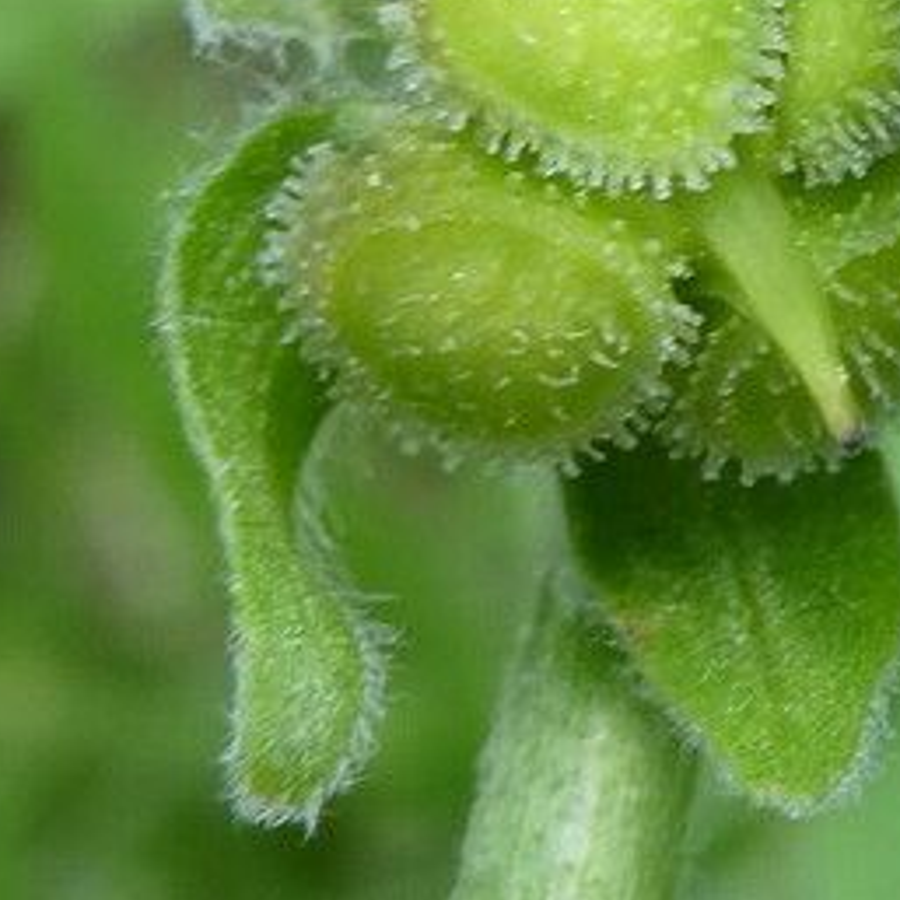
distance the unripe seed pod at (x=478, y=295) to the green fruit cluster at (x=635, y=155):
0.4 centimetres
depth at the unripe seed pod at (x=478, y=295):
8.1 centimetres
the green fruit cluster at (x=635, y=155) range from camera:
7.9 centimetres
the green leaf at (x=267, y=495) observed depth:
8.1 centimetres
direct distance point (x=737, y=5)–the green leaf at (x=267, y=495):
1.1 centimetres
